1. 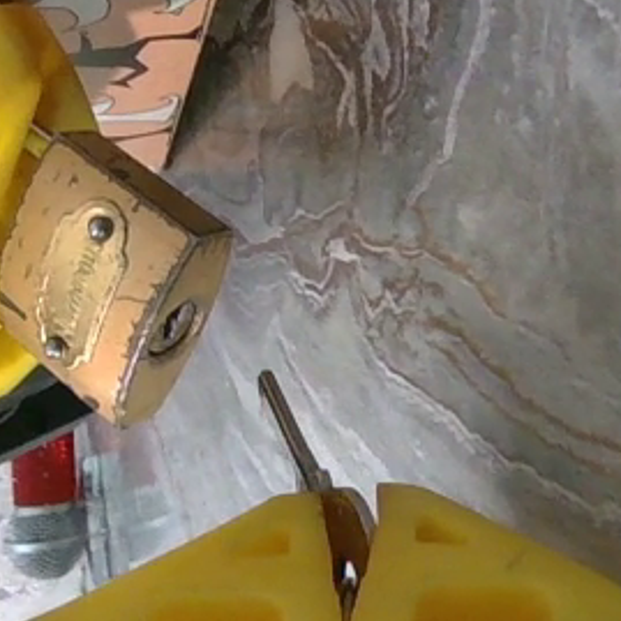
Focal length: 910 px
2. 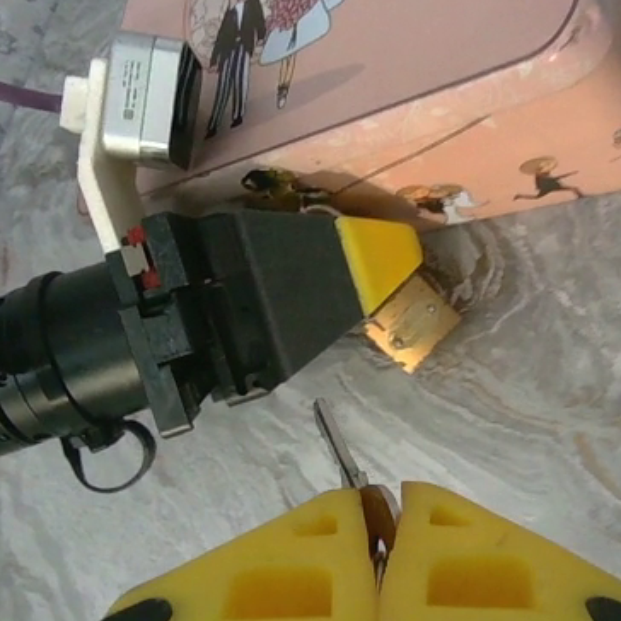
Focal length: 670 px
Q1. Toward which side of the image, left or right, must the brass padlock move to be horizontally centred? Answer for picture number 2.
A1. left

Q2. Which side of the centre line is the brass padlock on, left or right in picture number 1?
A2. left

